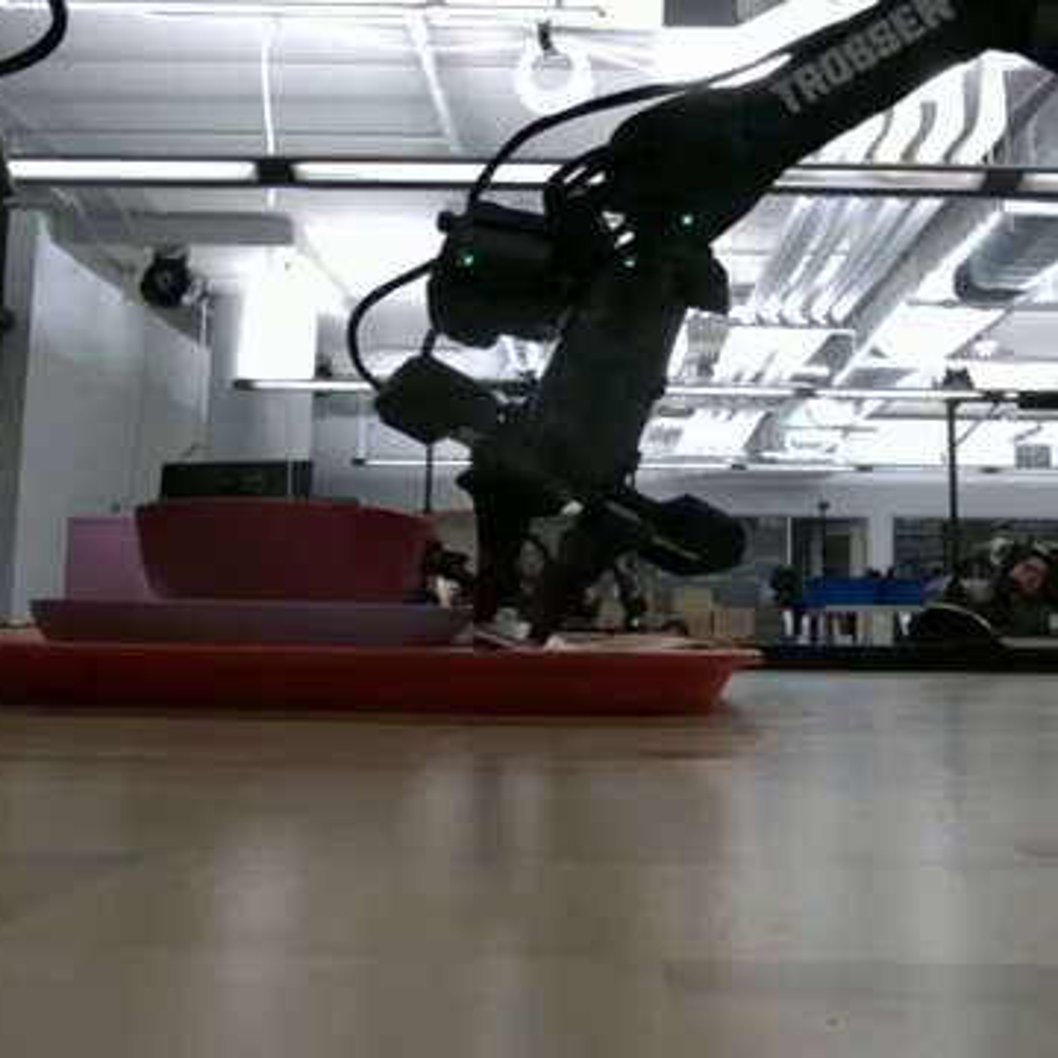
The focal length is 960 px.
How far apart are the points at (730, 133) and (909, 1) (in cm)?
10.4
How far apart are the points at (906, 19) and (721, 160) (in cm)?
10.9
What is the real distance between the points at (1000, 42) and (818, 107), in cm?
10.0
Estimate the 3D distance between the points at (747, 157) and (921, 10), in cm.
10.5
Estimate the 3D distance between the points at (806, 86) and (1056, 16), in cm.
13.5
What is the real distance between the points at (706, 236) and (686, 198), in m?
0.051
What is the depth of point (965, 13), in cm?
45.0
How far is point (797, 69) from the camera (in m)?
0.469
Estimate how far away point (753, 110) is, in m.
0.471
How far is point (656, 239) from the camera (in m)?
0.506
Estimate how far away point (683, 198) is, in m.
0.466
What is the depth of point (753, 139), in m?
0.465
